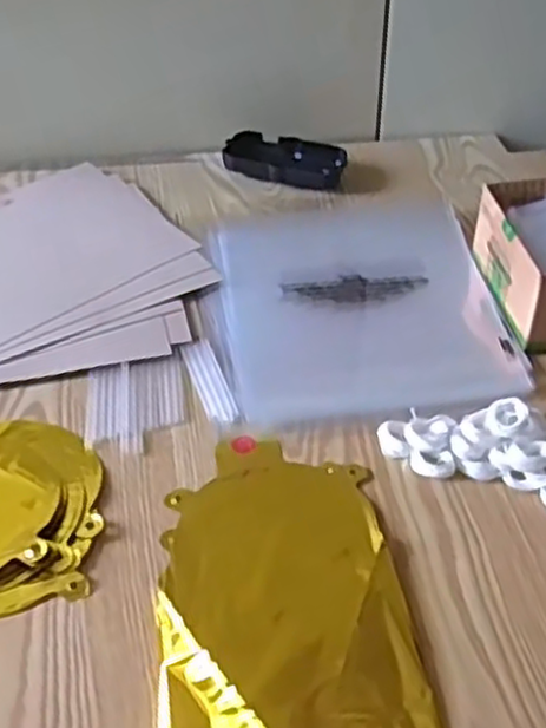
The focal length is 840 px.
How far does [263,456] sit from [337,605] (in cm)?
12.2

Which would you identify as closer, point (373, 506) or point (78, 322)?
point (373, 506)

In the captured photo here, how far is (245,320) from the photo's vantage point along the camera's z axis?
2.103 feet

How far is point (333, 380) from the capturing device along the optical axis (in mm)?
601

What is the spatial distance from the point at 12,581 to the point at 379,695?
21.3 centimetres

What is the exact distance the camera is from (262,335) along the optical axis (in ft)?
2.064

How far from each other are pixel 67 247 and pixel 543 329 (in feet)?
1.265

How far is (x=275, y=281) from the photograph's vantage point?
673 millimetres

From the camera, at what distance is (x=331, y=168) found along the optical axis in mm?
786

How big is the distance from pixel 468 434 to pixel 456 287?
16.4cm

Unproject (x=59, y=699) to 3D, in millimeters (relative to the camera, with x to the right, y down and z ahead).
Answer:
(-108, 170, 436)

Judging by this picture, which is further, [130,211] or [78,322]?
[130,211]

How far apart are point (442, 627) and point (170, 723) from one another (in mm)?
152

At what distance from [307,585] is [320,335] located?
8.44 inches

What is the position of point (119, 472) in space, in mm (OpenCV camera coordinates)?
(-96, 68, 539)

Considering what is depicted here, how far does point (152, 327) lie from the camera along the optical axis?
63.4 cm

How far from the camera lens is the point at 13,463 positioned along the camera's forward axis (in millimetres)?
544

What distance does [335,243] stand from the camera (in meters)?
0.714

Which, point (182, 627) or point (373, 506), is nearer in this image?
point (182, 627)

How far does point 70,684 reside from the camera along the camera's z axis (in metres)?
0.441

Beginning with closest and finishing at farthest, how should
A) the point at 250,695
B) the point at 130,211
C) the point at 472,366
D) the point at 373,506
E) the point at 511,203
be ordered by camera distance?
the point at 250,695 < the point at 373,506 < the point at 472,366 < the point at 511,203 < the point at 130,211

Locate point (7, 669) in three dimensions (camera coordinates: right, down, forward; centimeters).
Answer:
(-13.7, 15.8, 44.8)

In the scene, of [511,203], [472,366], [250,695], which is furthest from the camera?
[511,203]
